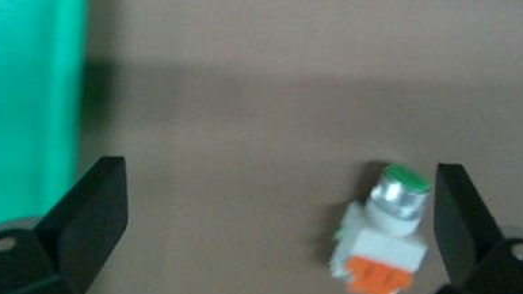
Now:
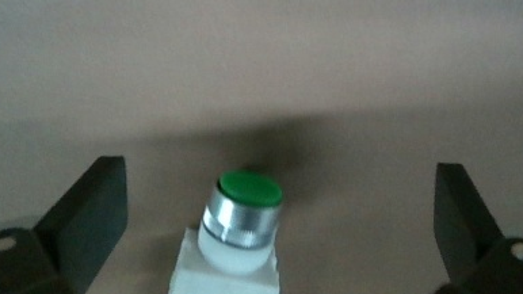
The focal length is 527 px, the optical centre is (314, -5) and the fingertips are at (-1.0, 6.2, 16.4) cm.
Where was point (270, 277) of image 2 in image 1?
[416, 240]
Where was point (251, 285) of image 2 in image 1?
[406, 245]
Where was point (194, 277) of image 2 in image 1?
[369, 235]
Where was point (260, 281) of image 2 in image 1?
[412, 242]
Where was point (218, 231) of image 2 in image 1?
[384, 205]
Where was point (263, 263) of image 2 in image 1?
[413, 230]
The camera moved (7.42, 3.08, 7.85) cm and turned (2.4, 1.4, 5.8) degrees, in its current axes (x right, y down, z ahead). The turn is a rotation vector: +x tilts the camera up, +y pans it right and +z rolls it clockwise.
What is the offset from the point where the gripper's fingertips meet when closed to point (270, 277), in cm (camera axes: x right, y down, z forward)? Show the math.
Match in image 1: (416, 240)
Lens distortion: small
Corrected for the turn = (416, 240) rotated by (-2.4, -1.4, -5.8) degrees = (430, 255)
Disparity in x = 430 - 270 = 160 px
Pixels from centre = 430 - 314 = 116 px
Depth = (focal length × move right - pixels from centre × move ahead) / disparity = (527 × 7.42 - 116 × 7.85) / 160 = (3910.34 - 910.6) / 160 = 2999.74 / 160 = 18.7 cm
Right of the camera = (x - centre x) × depth / focal length = (270 - 314) × 18.7 / 527 = -1.6 cm
Down from the camera = (y - centre y) × depth / focal length = (277 - (-5)) × 18.7 / 527 = 10.0 cm
Offset = (right, down, depth) - fingertips = (-1.6, 10.0, 18.7) - (-1.0, 6.2, 16.4) = (-0.6, 3.8, 2.3) cm
Between the fingers? no
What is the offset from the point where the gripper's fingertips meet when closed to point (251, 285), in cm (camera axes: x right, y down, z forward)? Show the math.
Match in image 1: (406, 245)
Lens distortion: small
Corrected for the turn = (406, 245) rotated by (-2.4, -1.4, -5.8) degrees = (421, 261)
Disparity in x = 421 - 251 = 170 px
Pixels from centre = 421 - 314 = 107 px
Depth = (focal length × move right - pixels from centre × move ahead) / disparity = (527 × 7.42 - 107 × 7.85) / 170 = (3910.34 - 839.95) / 170 = 3070.39 / 170 = 18.1 cm
Right of the camera = (x - centre x) × depth / focal length = (251 - 314) × 18.1 / 527 = -2.2 cm
Down from the camera = (y - centre y) × depth / focal length = (285 - (-5)) × 18.1 / 527 = 10.0 cm
Offset = (right, down, depth) - fingertips = (-2.2, 10.0, 18.1) - (-1.0, 6.2, 16.4) = (-1.2, 3.8, 1.7) cm
Between the fingers? no
